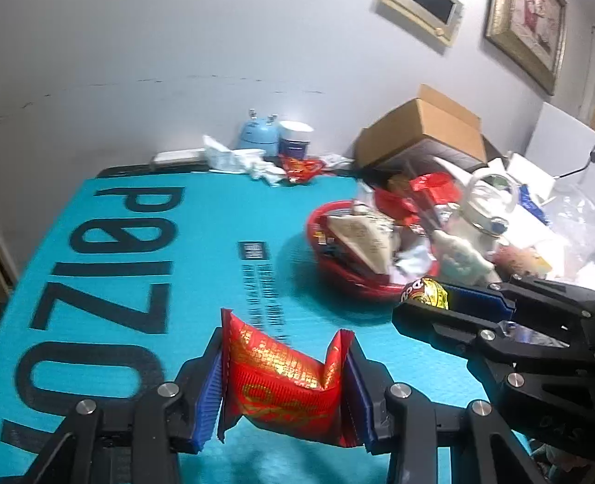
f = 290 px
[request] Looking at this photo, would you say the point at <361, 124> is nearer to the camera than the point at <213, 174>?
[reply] nope
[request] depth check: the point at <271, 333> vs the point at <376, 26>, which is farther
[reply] the point at <376, 26>
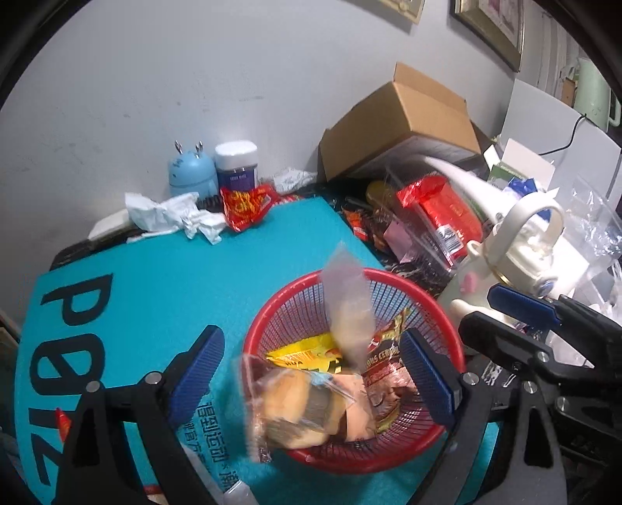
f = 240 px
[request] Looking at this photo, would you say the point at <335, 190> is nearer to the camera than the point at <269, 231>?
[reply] nope
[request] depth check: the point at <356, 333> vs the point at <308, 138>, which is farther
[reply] the point at <308, 138>
